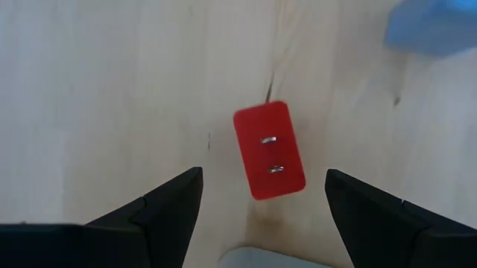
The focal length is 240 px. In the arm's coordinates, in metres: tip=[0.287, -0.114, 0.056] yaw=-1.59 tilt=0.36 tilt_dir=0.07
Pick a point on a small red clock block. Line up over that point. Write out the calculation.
Small red clock block: at (279, 148)
Going straight down, the gripper lands at: (261, 172)
Error right in the image ~ 0.010 m
Error up in the image ~ 0.013 m
Image right, in the arm's axes = (cos(yaw), sin(yaw)) = (cos(-1.59), sin(-1.59)) = (-0.019, -1.000)
Image up, in the arm's axes = (-sin(yaw), cos(yaw)) = (1.000, -0.019)
Move = error right * image right + error up * image up = 0.010 * (-0.019, -1.000) + 0.013 * (1.000, -0.019) = (0.013, -0.010) m
Target = tip + move = (0.287, -0.114) + (0.013, -0.010) = (0.300, -0.124) m
Distance to move = sqrt(0.013**2 + (-0.010)**2) = 0.016 m
Lined up already (within 0.02 m)? 0.016 < 0.02, so yes
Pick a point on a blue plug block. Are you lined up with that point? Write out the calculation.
Blue plug block: at (431, 24)
Going straight down, the gripper lands at: (261, 172)
Error right in the image ~ 0.094 m
Error up in the image ~ 0.081 m
Image right, in the arm's axes = (cos(yaw), sin(yaw)) = (cos(-1.59), sin(-1.59)) = (-0.019, -1.000)
Image up, in the arm's axes = (-sin(yaw), cos(yaw)) = (1.000, -0.019)
Move = error right * image right + error up * image up = 0.094 * (-0.019, -1.000) + 0.081 * (1.000, -0.019) = (0.079, -0.096) m
Target = tip + move = (0.287, -0.114) + (0.079, -0.096) = (0.366, -0.210) m
Distance to move = sqrt(0.079**2 + (-0.096)**2) = 0.124 m
Lined up (within 0.02 m)? 0.124 >= 0.02, so no
